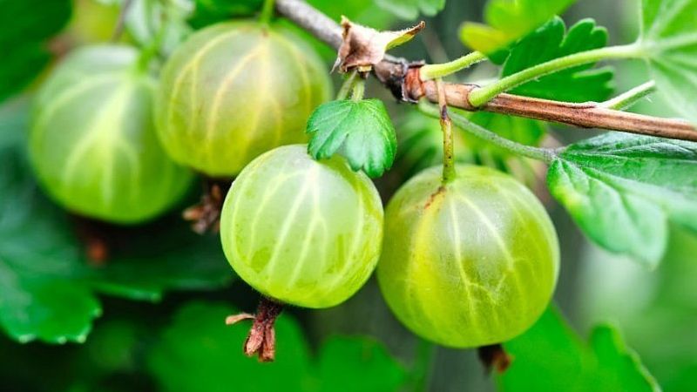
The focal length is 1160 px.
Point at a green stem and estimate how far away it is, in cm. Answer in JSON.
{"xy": [551, 68], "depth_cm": 11.1}
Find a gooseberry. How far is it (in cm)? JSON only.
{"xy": [468, 257], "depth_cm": 11.6}
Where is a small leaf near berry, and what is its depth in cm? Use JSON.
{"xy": [354, 134], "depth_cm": 11.2}
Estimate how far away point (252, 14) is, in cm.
14.0
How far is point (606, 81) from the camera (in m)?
0.133
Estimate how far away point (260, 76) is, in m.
0.127
